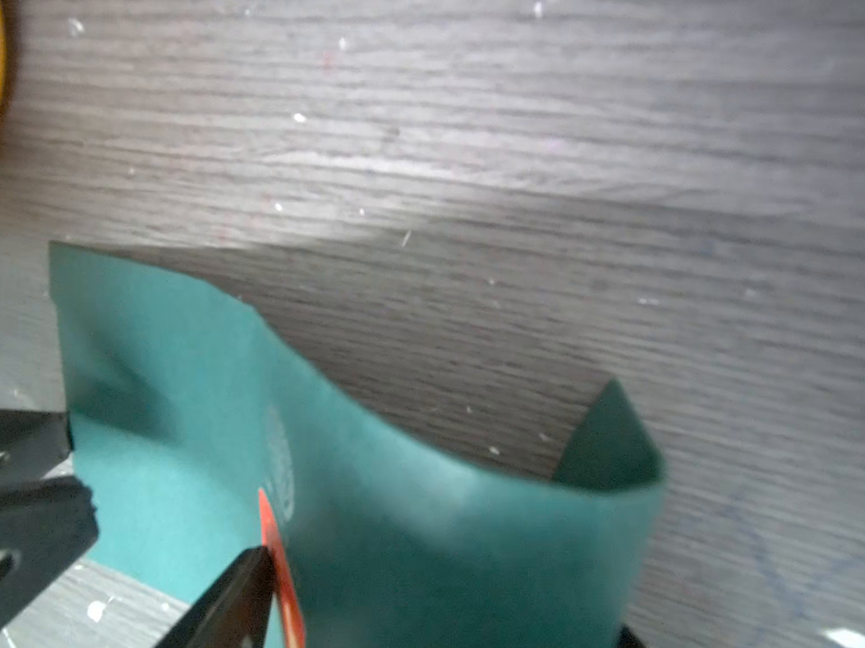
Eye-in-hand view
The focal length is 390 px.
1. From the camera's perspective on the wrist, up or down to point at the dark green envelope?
Camera frame says up.
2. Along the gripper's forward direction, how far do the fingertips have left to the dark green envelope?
About 0.032 meters.
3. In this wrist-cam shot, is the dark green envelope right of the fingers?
No
